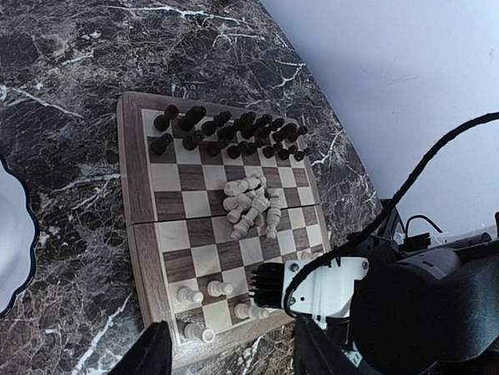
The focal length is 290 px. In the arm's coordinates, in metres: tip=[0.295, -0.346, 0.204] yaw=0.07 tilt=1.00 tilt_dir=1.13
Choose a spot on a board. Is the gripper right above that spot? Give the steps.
Board: at (181, 247)
Spot straight below the gripper: (108, 307)
Gap right in the picture ≈ 0.062 m
Gap up in the picture ≈ 0.063 m
Picture right, in the arm's axes = (cos(yaw), sin(yaw)) = (cos(0.07), sin(0.07)) = (0.998, 0.070)
Picture up, in the arm's axes = (-sin(yaw), cos(yaw)) = (-0.070, 0.998)
Move = gap right · picture right + gap up · picture up = 0.062 · (0.998, 0.070) + 0.063 · (-0.070, 0.998) = (0.057, 0.067) m
New position = tip + move = (0.295, -0.346) + (0.057, 0.067) = (0.352, -0.279) m
Length of the move = √(0.057² + 0.067²) = 0.088 m
Lined up (within 0.02 m)? 0.088 ≥ 0.02, so no
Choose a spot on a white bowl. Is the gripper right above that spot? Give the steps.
White bowl: at (2, 226)
Spot straight below the gripper: (108, 307)
Gap right in the picture ≈ -0.107 m
Gap up in the picture ≈ 0.057 m
Picture right, in the arm's axes = (cos(yaw), sin(yaw)) = (cos(0.07), sin(0.07)) = (0.998, 0.070)
Picture up, in the arm's axes = (-sin(yaw), cos(yaw)) = (-0.070, 0.998)
Move = gap right · picture right + gap up · picture up = -0.107 · (0.998, 0.070) + 0.057 · (-0.070, 0.998) = (-0.111, 0.049) m
New position = tip + move = (0.295, -0.346) + (-0.111, 0.049) = (0.184, -0.297) m
Length of the move = √((-0.111)² + 0.049²) = 0.121 m
Lined up (within 0.02 m)? 0.121 ≥ 0.02, so no
